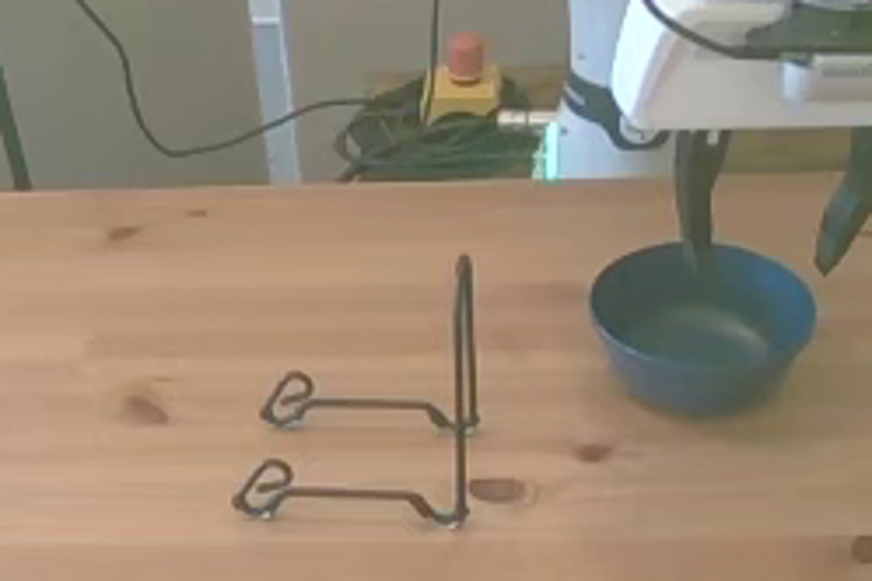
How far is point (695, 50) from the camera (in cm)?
66.4
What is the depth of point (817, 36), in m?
0.672
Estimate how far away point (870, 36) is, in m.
0.677
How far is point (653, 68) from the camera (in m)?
0.658
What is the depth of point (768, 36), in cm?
66.7
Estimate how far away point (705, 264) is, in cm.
74.6
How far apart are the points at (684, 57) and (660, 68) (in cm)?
1.4
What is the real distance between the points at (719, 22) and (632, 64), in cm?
4.6
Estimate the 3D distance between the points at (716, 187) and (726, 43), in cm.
8.5
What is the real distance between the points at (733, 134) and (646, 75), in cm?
7.0
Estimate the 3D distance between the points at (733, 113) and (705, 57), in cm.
3.6
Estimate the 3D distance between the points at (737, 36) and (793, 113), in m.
0.055
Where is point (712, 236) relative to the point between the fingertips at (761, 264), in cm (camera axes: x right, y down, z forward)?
-3.4, -1.5, -3.1
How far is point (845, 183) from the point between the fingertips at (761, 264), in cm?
6.4
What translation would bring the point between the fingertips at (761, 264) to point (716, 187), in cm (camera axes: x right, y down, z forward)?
-3.6, -4.0, -4.9
